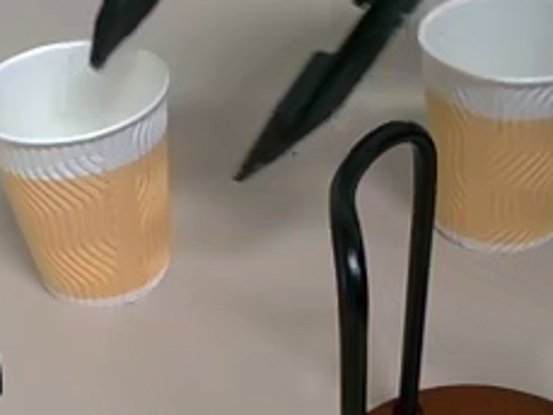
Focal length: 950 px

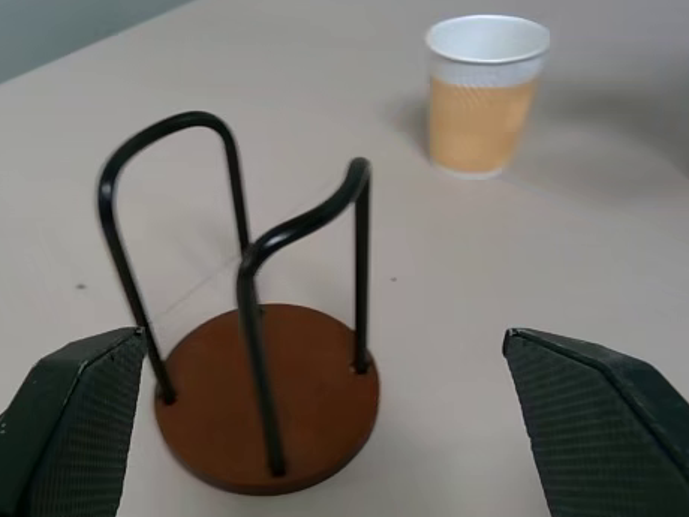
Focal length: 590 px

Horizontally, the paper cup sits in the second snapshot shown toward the right.
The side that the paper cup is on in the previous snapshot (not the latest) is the left.
